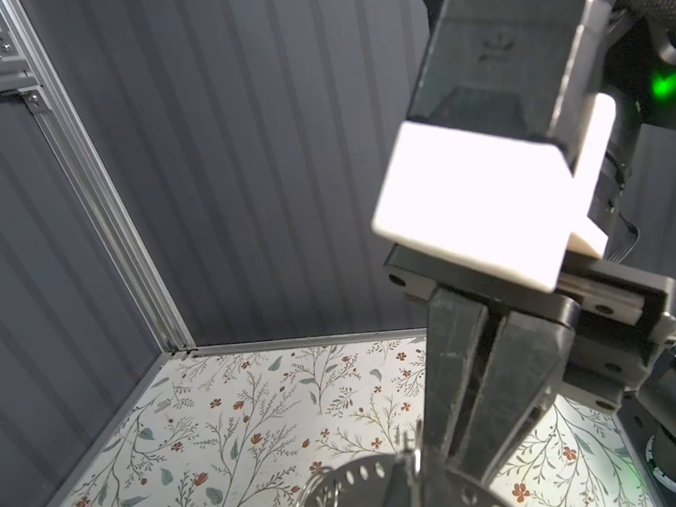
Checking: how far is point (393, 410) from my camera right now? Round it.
54 cm
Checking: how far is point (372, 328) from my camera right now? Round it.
74 cm
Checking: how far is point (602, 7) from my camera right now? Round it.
6 cm
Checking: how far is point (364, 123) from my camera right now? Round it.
56 cm
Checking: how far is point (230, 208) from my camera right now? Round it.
67 cm
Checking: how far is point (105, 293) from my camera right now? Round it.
71 cm
